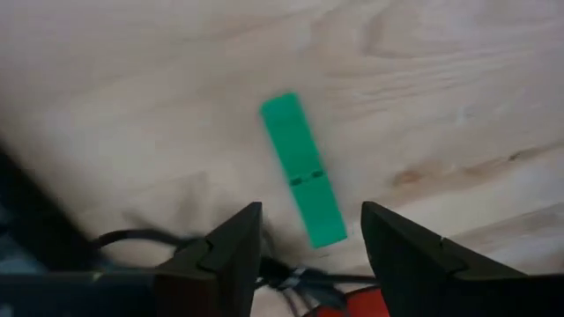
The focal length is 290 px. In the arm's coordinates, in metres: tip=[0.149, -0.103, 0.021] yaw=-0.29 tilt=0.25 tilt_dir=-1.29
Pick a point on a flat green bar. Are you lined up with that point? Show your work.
Flat green bar: at (302, 169)
Spot straight below the gripper: (298, 172)
Gap right in the picture ≈ 0.002 m
Gap up in the picture ≈ 0.002 m
Picture right, in the arm's axes = (cos(yaw), sin(yaw)) = (cos(-0.29), sin(-0.29)) = (0.958, -0.286)
Picture up, in the arm's axes = (-sin(yaw), cos(yaw)) = (0.286, 0.958)
Move = gap right · picture right + gap up · picture up = 0.002 · (0.958, -0.286) + 0.002 · (0.286, 0.958) = (0.002, 0.001) m
Target = tip + move = (0.149, -0.103) + (0.002, 0.001) = (0.151, -0.102) m
Length of the move = √(0.002² + 0.001²) = 0.002 m
Lined up (within 0.02 m)? 0.002 < 0.02, so yes
